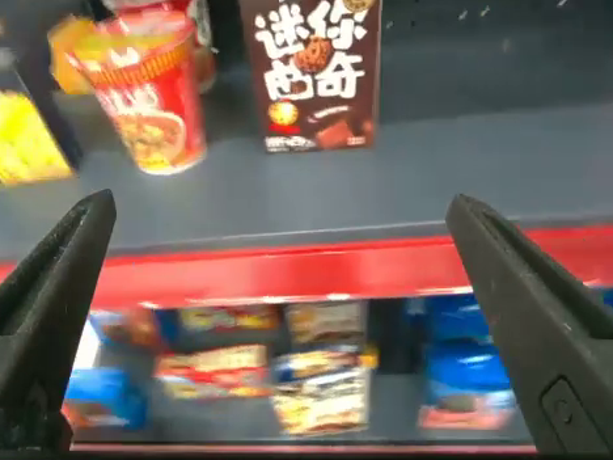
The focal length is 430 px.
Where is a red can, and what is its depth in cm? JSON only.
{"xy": [132, 59], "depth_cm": 26.5}
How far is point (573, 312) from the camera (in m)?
0.08
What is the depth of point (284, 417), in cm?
50.3
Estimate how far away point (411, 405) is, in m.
0.56
